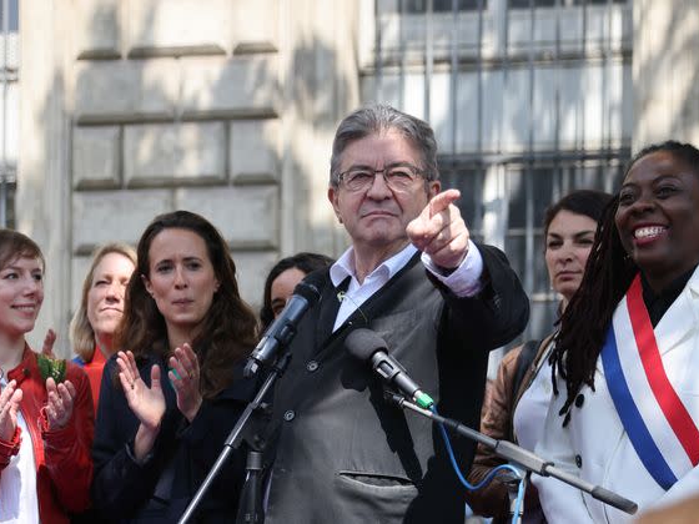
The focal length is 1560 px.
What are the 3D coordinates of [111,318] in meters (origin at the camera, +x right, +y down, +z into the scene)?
(-1.04, 0.25, 6.80)

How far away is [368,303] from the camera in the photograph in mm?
4066

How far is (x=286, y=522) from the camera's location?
396cm

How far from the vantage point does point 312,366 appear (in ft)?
13.3

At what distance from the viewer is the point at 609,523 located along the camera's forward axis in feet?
12.5

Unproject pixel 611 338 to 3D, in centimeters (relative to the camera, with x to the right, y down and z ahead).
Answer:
(67, 20, 402)

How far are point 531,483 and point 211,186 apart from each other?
598 centimetres

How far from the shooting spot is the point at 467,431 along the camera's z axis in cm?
337

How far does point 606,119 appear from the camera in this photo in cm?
987

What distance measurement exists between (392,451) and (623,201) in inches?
35.2

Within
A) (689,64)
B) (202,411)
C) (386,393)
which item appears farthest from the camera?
(689,64)

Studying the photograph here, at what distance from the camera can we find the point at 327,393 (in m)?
4.01

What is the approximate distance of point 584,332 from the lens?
4118mm

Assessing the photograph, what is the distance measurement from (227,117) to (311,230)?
2.99 ft

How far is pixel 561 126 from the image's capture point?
32.5ft

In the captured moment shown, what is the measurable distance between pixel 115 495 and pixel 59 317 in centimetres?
504

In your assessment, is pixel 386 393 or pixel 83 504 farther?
pixel 83 504

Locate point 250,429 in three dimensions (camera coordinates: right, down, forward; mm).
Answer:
(-244, 413, 3845)

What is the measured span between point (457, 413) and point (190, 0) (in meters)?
6.67

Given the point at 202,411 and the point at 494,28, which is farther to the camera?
the point at 494,28

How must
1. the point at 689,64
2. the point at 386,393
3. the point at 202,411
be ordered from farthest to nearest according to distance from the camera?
the point at 689,64, the point at 202,411, the point at 386,393

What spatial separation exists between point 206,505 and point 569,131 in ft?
18.1

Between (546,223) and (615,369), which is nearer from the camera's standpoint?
(615,369)
